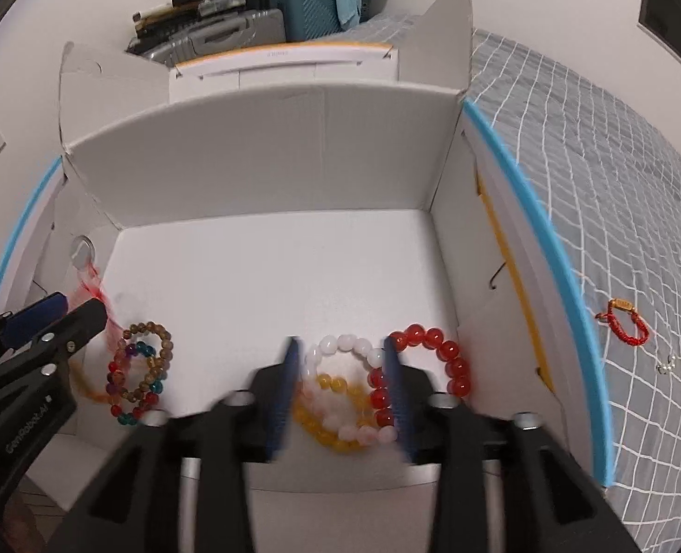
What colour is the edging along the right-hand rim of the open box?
Light blue

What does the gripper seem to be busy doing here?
Picking up or sorting beaded bracelets

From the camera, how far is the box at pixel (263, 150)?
19.1 centimeters

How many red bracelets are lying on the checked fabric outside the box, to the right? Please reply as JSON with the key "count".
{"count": 1}

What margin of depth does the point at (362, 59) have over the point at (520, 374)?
20.2 centimeters

